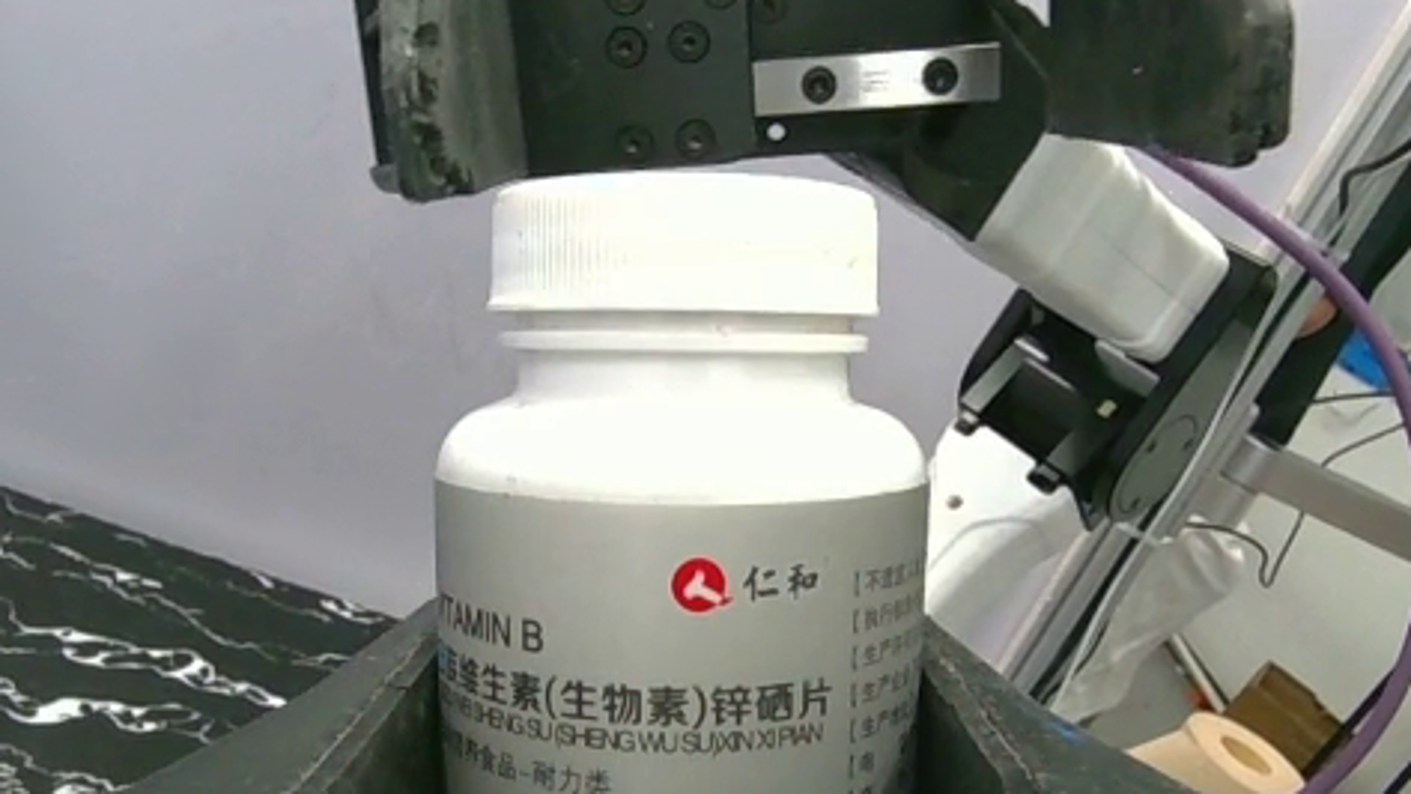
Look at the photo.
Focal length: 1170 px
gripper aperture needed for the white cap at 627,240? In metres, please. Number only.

0.012

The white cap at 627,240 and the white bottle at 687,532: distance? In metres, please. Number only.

0.026

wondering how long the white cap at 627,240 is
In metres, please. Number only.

0.035

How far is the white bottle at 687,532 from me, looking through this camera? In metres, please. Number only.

0.098

